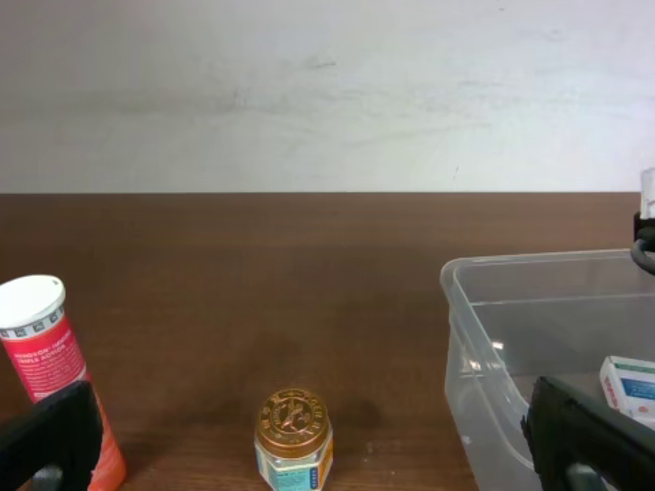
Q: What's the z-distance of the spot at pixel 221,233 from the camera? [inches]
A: 21.3 inches
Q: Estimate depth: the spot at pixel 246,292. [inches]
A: 17.0 inches
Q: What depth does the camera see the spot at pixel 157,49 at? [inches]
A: 22.4 inches
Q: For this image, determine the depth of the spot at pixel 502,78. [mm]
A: 560 millimetres
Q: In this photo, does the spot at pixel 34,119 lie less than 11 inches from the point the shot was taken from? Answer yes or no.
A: No
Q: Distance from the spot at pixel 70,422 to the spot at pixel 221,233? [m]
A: 0.468 metres
